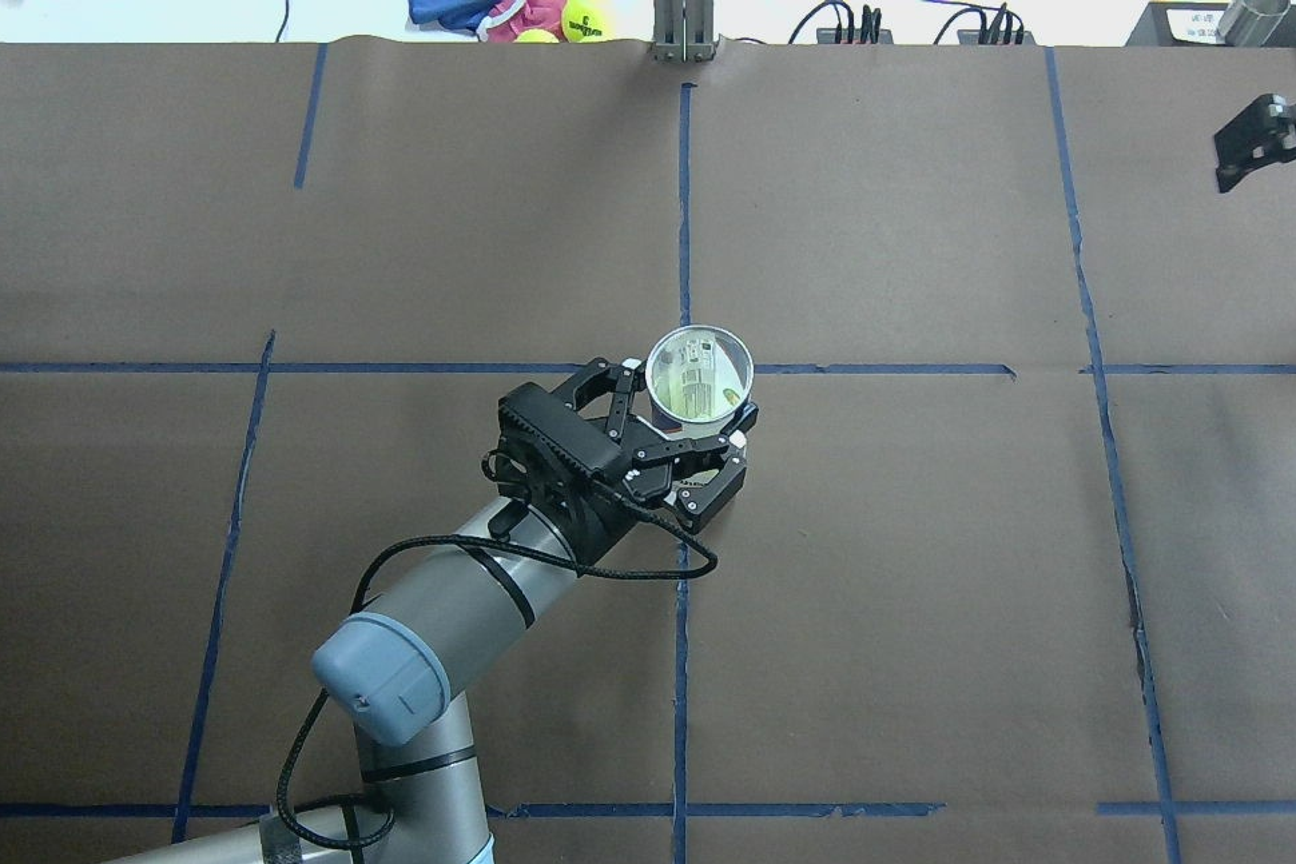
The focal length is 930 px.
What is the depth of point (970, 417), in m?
0.885
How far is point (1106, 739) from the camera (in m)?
0.779
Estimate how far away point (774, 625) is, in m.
0.808
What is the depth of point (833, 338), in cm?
90.7
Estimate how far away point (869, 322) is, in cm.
91.6
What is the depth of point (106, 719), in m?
0.772
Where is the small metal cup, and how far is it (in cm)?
(1244, 22), 107.2 cm
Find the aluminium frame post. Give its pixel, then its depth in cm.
(683, 32), 99.2 cm
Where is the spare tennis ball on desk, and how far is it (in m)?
(580, 20), 1.122 m
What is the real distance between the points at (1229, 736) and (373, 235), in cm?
91.7
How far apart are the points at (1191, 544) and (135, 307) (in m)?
1.025
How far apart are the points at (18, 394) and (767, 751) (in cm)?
77.7
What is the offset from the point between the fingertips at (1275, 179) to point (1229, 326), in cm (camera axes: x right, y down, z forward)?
5.6, 9.2, 16.5
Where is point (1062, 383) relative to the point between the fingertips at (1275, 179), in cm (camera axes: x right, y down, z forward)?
-11.8, 15.1, 13.9
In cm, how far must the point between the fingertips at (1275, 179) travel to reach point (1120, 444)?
25.0
